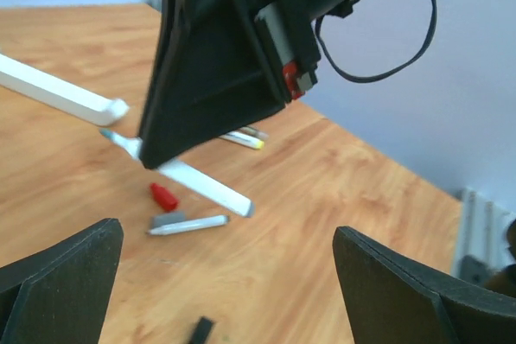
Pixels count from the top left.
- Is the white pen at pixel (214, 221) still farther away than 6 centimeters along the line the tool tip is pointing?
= Yes.
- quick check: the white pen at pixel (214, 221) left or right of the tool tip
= left
